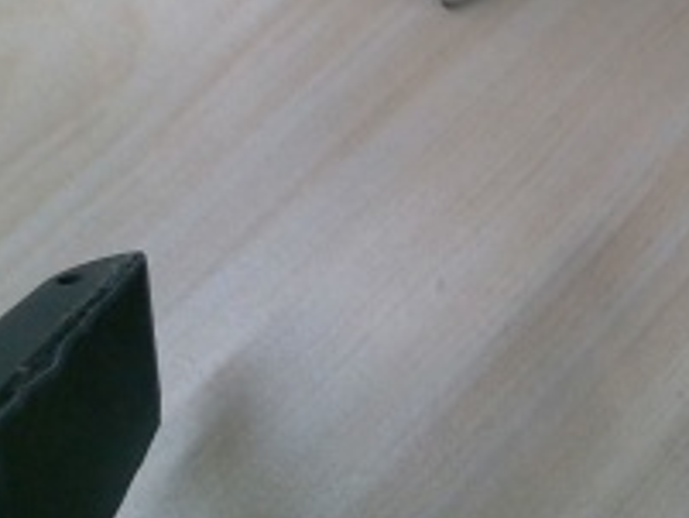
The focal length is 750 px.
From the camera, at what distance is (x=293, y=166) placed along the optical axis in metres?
0.138

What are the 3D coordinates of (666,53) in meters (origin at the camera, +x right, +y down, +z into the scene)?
(0.064, -0.041, 0.144)

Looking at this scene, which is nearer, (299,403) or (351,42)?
(299,403)

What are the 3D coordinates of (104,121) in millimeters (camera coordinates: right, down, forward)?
(-45, -26, 142)

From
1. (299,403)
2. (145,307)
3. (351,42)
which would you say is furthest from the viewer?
(351,42)

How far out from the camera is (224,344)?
12.8 centimetres

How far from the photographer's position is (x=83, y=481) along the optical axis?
3.18 inches

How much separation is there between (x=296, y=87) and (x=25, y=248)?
0.188 feet

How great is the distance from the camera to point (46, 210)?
0.137 m

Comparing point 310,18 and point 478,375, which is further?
point 310,18

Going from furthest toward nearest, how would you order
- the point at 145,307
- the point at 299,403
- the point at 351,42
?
the point at 351,42 > the point at 299,403 > the point at 145,307

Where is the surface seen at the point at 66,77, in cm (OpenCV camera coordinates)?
(-5.3, -3.5, 14.5)

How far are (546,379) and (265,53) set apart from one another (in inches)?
3.19

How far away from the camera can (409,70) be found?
0.144 meters

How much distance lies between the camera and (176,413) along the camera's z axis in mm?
125

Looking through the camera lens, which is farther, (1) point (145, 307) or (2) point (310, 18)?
(2) point (310, 18)

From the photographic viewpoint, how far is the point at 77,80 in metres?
0.145

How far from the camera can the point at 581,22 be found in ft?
0.481

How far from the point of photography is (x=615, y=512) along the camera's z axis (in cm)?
11.7

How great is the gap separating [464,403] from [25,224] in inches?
3.29

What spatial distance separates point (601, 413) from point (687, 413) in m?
0.014

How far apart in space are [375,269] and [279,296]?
0.057ft

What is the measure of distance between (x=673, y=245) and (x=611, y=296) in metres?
0.016
